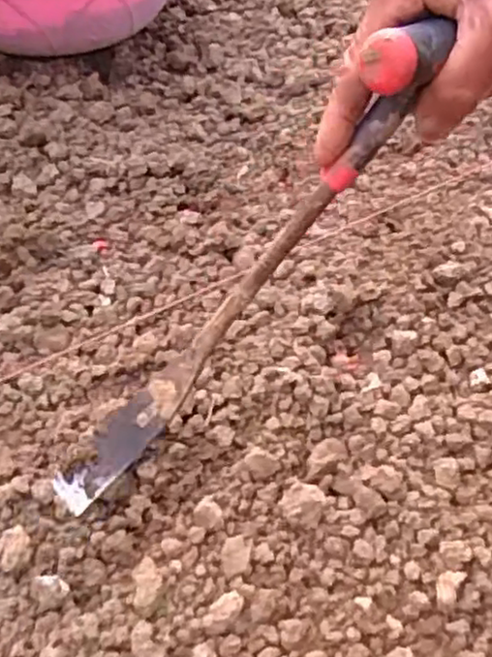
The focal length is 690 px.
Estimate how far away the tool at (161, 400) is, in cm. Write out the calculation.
Opposite edges: (433, 18), (72, 513)
Physical size across the line of sight ≈ 30.0 cm
Apparent size = sqrt((433 - 72)^2 + (513 - 18)^2) = 613 px
Distance from the camera = focal length * physical size / apparent size = 690 * 30.0 / 613 = 33.8 cm
